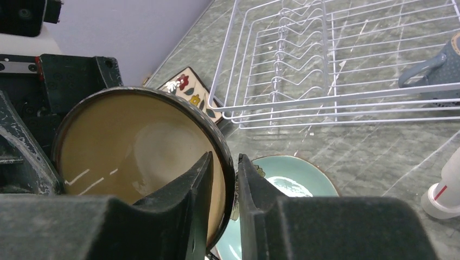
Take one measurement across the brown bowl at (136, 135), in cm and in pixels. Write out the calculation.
Actual span ≈ 10.4 cm
Edges: (63, 121), (234, 189)
Apparent span = √((234 - 63)² + (189 - 121)²) = 184 px
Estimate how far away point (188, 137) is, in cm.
15.0
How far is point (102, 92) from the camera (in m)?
0.126
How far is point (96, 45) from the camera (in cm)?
63.2
